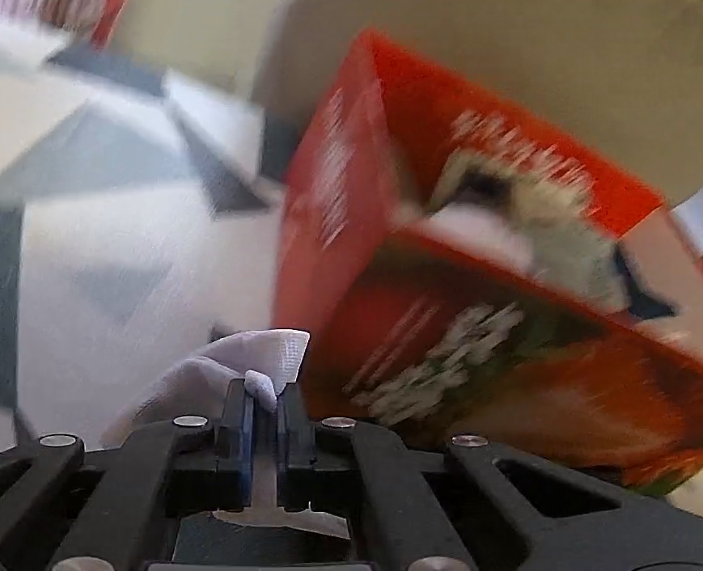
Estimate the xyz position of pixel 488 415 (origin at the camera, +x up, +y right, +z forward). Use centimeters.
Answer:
(-6.4, 6.9, 29.2)

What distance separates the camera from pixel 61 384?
0.796ft

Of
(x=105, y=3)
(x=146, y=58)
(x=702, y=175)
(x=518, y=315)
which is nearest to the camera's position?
(x=518, y=315)

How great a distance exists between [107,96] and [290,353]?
1.149 ft

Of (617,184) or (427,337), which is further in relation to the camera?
(617,184)

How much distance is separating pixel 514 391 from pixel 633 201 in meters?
0.28

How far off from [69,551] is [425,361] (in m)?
0.21

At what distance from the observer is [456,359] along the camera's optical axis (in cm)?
26.4

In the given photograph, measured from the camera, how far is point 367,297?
0.784ft

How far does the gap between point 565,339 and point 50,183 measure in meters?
0.29

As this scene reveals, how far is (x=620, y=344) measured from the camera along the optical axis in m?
0.26

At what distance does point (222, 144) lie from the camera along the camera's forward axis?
0.44 metres

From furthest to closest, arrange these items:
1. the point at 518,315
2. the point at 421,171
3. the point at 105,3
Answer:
the point at 105,3 > the point at 421,171 > the point at 518,315

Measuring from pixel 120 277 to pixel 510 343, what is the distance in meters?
0.20

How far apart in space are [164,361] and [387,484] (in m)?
0.22

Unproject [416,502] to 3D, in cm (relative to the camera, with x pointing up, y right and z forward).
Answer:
(-3.0, 1.0, 8.0)

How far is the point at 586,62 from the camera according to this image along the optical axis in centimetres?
43.1

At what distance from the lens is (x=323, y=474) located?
101mm

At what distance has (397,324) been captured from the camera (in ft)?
0.82

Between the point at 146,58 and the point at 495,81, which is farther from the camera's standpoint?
the point at 146,58

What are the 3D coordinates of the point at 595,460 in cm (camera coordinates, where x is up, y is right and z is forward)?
(-10.3, 14.6, 32.7)

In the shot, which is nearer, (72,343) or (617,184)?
(72,343)

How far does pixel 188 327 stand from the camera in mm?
304
